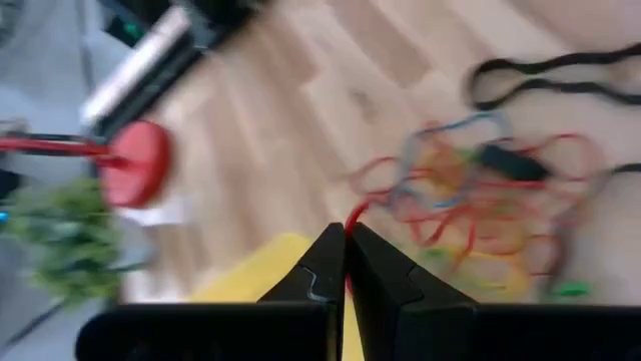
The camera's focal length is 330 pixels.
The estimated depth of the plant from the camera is 36.9 centimetres.
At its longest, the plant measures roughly 14.1 centimetres.
